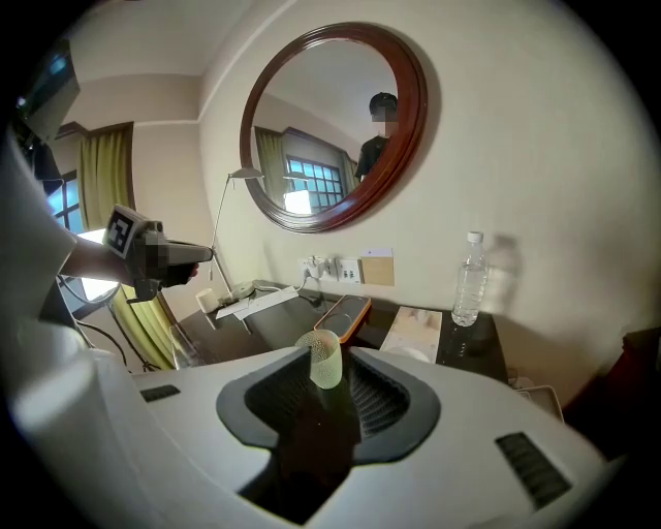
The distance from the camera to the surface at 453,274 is 34.3 cm.
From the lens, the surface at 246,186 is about 70.3 cm away.
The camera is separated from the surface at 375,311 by 44.7 cm.
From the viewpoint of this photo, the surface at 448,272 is 34.9 cm away.
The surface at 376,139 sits 32.4 cm from the camera.
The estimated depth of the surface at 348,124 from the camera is 34.2 cm.
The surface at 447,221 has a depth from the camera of 31.4 cm.
